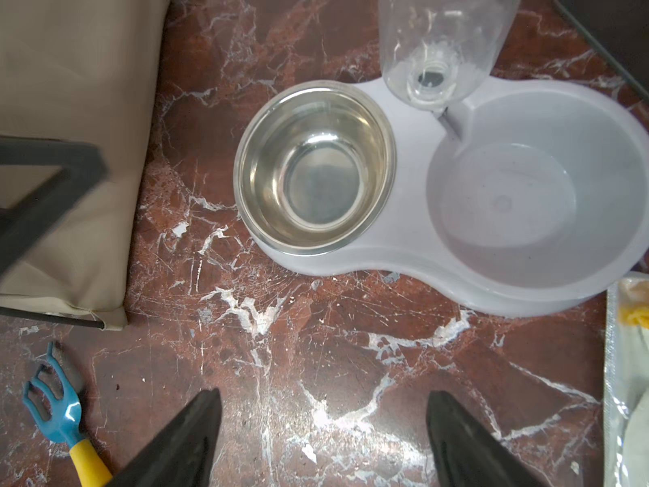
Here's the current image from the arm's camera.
Operator: How far would I have to move to get from the point at 195,229 to the point at 443,115 in a straight line? (Unit: inches)
Robot: 10.3
Operator: I need the actual distance from the point at 404,427 to the point at 93,99, not the on-screen one. (Unit: inches)
Robot: 16.0
Operator: closest to cam between the point at 195,229 and the point at 443,115?
Robot: point at 443,115
Operator: What's the depth of the point at 354,470 in this frame? (Unit: inches)
Robot: 9.1
Operator: In three-dimensional space, how far apart are the point at 252,147 and the point at 354,470? (Unit: inches)
Robot: 10.6
Operator: Estimate depth: the point at 80,285. (Unit: inches)
Robot: 10.9
